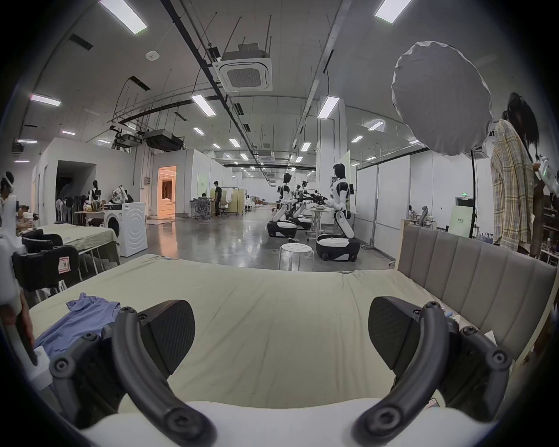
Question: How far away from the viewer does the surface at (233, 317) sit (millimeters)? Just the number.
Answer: 557

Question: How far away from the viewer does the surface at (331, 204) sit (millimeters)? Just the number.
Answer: 2360

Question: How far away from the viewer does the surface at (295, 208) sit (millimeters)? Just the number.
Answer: 5461

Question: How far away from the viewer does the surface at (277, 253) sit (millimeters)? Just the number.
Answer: 2888

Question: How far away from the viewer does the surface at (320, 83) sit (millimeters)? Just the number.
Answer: 4283

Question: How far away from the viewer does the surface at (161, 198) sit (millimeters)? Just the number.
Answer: 6663

